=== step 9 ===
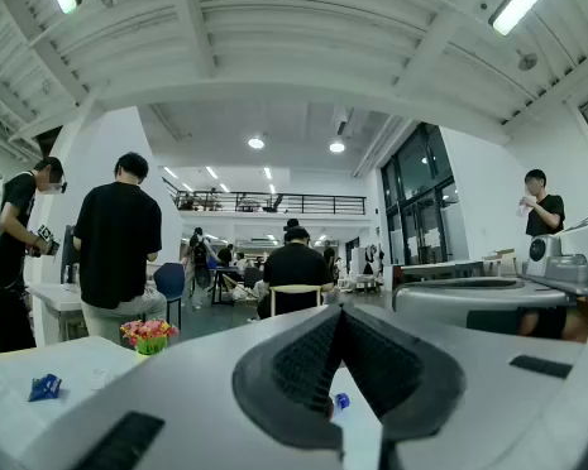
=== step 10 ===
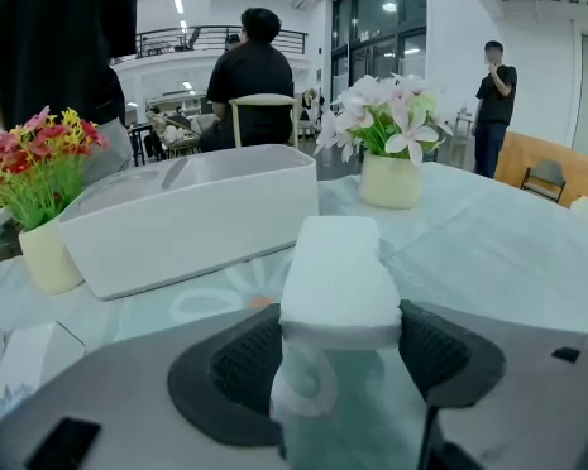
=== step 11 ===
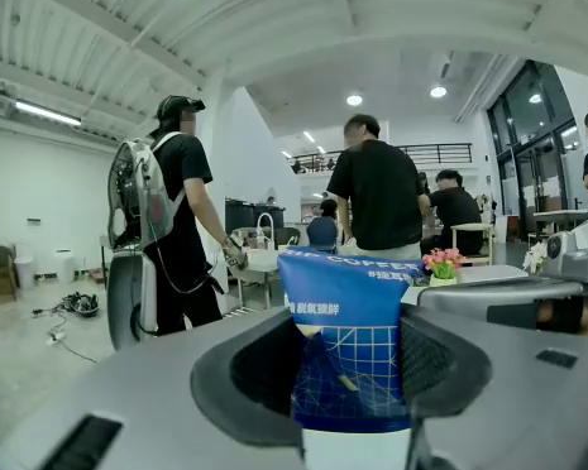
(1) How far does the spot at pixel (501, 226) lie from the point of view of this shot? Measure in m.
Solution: 3.25 m
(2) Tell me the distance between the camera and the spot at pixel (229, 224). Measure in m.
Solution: 2.25 m
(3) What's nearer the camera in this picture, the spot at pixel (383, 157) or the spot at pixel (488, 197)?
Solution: the spot at pixel (383, 157)
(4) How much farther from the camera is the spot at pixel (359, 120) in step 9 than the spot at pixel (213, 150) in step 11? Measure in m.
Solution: 3.10 m
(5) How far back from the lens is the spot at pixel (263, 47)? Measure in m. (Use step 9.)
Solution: 1.21 m
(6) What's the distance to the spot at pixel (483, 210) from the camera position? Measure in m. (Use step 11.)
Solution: 4.06 m
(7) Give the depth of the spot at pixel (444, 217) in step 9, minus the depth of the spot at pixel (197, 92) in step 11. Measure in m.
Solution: 1.43 m
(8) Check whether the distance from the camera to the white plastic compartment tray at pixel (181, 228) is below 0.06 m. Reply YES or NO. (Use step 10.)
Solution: NO
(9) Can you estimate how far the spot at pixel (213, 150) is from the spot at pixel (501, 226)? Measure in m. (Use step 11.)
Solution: 6.50 m
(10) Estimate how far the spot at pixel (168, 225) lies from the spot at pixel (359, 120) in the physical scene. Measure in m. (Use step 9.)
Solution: 6.07 m
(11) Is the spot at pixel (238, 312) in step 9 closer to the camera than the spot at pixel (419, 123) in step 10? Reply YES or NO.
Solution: NO
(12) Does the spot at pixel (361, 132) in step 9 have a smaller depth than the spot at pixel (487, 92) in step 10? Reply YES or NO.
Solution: NO
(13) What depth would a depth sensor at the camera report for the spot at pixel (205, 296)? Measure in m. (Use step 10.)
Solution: 0.15 m
